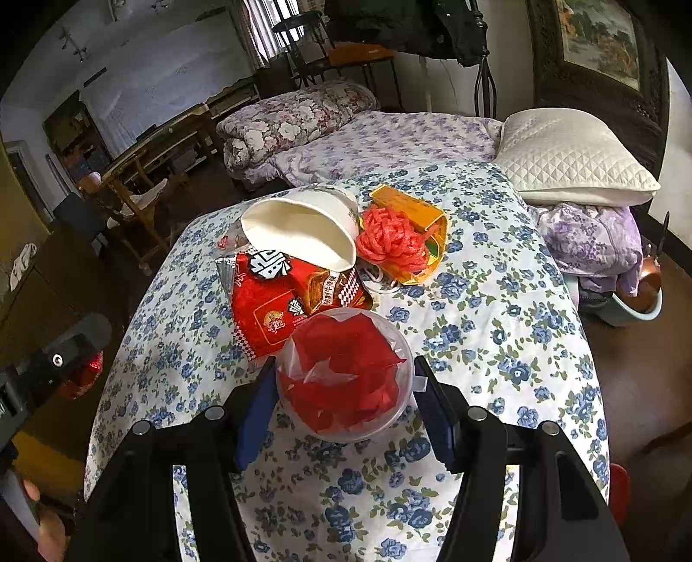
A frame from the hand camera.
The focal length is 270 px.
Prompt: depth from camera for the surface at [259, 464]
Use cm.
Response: 13.9 cm

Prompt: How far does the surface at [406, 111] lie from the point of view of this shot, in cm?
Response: 139.0 cm

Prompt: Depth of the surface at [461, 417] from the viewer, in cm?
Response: 7.2 cm

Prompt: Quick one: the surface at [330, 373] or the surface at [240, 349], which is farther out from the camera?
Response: The surface at [240, 349]

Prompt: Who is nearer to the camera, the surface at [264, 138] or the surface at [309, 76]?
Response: The surface at [264, 138]

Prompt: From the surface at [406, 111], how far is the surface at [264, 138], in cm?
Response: 98.5 cm

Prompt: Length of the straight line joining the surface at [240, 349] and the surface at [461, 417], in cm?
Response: 17.8 cm

